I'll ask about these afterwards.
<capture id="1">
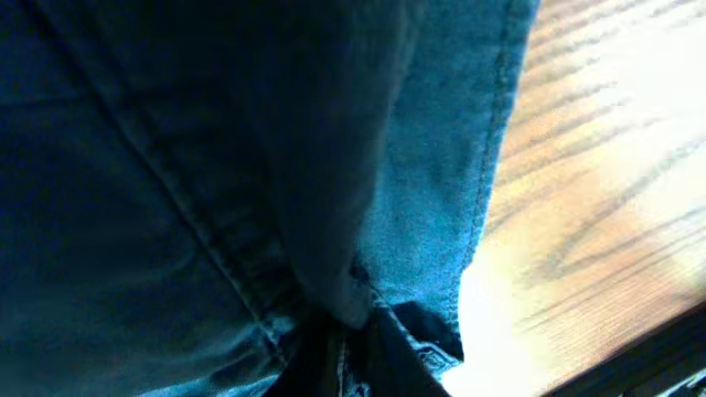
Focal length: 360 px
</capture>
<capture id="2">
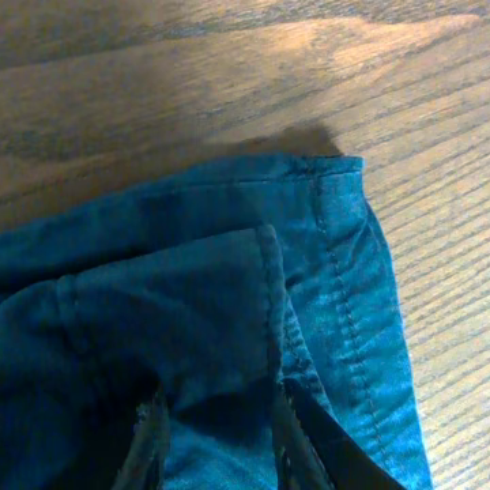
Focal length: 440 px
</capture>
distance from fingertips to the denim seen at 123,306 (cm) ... 2.9
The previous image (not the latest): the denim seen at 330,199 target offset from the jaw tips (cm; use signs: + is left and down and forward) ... (+0.5, -3.6, +0.2)
